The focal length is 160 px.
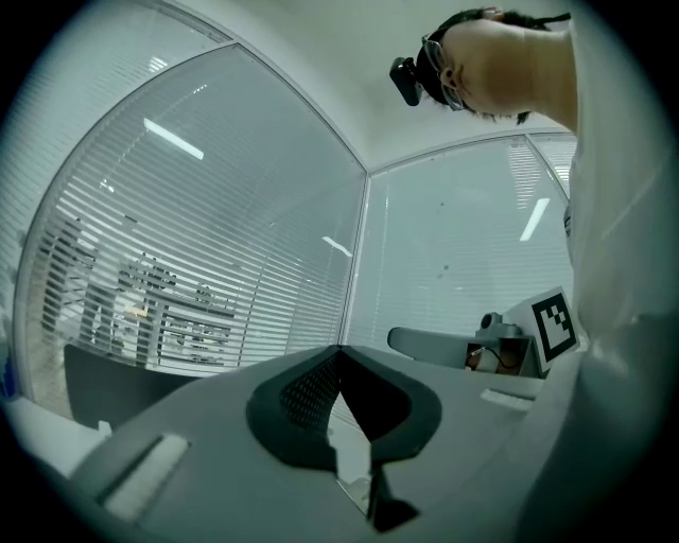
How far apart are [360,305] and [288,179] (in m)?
0.68

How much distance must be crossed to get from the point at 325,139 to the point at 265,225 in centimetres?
65.6

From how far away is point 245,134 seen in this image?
1.443 feet

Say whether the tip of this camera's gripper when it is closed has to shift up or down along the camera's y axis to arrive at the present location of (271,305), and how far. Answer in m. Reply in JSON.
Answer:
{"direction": "down", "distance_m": 0.079}

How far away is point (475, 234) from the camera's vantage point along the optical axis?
1.916 feet

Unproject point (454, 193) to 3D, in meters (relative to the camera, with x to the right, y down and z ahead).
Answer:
(0.605, -0.396, 0.697)

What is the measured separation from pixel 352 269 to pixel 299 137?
73.6cm

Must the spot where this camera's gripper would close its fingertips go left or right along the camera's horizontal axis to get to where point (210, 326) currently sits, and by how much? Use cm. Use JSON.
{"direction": "left", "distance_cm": 37.9}

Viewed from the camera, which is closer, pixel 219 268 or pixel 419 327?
pixel 219 268

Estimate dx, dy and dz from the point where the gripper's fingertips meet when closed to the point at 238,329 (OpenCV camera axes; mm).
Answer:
(-325, 138, 325)

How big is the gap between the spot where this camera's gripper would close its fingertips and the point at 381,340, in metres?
0.67

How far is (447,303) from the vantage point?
0.58 metres

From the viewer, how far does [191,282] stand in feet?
1.13

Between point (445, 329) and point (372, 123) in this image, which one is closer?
point (445, 329)

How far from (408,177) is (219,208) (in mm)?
1035

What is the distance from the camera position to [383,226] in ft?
2.95

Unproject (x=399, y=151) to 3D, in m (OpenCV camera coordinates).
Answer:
(0.476, -0.940, 1.075)

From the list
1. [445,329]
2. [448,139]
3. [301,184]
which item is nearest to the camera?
[445,329]

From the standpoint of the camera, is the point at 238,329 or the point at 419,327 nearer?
the point at 238,329

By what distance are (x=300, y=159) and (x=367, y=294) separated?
0.73 meters

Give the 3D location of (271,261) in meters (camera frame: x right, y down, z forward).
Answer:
(-0.243, -0.024, 0.540)

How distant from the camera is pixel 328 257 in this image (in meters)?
0.76

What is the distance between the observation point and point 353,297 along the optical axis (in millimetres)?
856

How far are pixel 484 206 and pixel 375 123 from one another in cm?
155.8

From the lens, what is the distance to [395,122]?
124.7 cm

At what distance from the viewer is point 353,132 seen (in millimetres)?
1004

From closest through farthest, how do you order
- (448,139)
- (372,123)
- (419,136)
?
(448,139), (419,136), (372,123)
